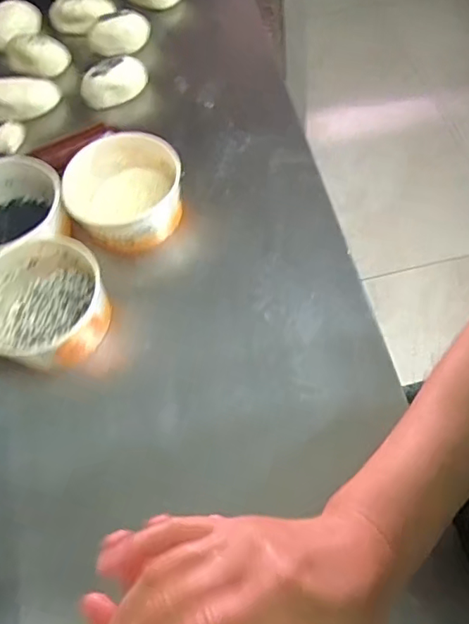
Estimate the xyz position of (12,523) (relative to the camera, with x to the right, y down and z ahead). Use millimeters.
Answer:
(-205, 195, 535)

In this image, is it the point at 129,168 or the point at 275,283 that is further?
the point at 129,168

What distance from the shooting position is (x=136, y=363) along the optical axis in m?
0.60

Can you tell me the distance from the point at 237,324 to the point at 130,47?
19.59 inches

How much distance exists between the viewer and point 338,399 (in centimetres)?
55.4

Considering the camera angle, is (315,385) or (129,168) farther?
(129,168)

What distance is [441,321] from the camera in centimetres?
153.9

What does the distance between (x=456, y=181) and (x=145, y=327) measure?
1.37m

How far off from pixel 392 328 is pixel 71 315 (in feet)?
3.64

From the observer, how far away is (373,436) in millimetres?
535

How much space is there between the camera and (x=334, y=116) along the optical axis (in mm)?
1786

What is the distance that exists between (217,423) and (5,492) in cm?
20.8

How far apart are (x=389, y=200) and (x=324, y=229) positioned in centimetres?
110.4

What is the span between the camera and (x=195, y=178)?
711mm

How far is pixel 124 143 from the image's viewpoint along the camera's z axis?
677mm

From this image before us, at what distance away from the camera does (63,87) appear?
82.7 centimetres

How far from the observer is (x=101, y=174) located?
0.73 meters

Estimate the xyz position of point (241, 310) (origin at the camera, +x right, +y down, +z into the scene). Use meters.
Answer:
(0.008, -0.002, 0.608)

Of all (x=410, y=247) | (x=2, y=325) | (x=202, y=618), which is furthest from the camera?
(x=410, y=247)

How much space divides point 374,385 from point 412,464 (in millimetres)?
254

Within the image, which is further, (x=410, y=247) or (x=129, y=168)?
(x=410, y=247)

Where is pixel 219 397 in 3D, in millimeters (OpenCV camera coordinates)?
(-15, 87, 567)

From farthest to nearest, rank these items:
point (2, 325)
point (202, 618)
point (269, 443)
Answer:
1. point (2, 325)
2. point (269, 443)
3. point (202, 618)
